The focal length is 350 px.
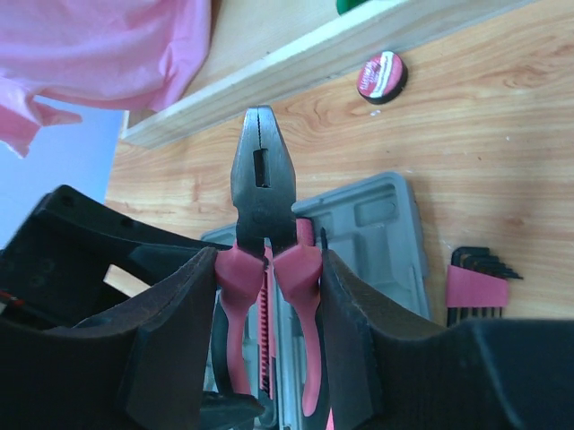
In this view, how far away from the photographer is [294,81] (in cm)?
35.5

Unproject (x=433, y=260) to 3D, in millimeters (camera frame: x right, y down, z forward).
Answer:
(107, 34, 249)

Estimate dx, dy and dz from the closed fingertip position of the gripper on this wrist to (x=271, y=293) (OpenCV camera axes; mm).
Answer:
(-6, 55, 173)

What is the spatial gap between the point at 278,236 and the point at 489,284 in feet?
0.524

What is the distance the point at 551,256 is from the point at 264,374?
235 millimetres

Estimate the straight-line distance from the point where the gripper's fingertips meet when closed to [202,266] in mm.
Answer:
36

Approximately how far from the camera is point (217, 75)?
485 mm

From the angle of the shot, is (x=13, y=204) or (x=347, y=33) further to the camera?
(x=13, y=204)

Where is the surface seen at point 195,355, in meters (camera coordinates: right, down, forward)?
(-0.027, 0.043, 0.105)

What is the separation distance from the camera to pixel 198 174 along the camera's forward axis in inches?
18.80

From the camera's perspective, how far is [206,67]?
0.507 metres

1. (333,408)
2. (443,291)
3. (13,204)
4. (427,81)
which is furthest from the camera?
(13,204)

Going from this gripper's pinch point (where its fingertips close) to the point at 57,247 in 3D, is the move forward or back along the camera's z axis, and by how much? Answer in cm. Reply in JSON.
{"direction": "forward", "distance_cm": 3.0}

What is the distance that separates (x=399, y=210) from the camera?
25.0 centimetres

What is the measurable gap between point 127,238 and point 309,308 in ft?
0.353

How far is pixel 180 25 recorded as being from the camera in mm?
511

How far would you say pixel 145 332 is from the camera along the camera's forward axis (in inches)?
2.66

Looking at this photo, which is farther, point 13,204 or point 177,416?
point 13,204

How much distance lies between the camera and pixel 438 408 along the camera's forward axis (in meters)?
0.044

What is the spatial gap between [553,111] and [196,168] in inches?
15.46

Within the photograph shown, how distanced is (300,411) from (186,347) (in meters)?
0.216

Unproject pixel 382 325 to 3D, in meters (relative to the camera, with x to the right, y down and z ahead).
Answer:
(0.020, 0.023, 0.072)

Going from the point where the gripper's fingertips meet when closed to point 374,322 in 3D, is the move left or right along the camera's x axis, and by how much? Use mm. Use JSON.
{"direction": "right", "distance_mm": 26}

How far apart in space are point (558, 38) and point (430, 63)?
8.1 cm

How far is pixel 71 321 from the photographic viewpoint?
0.172m

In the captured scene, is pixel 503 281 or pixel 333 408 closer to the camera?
pixel 333 408

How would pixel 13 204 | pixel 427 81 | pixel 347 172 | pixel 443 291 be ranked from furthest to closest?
pixel 13 204, pixel 347 172, pixel 427 81, pixel 443 291
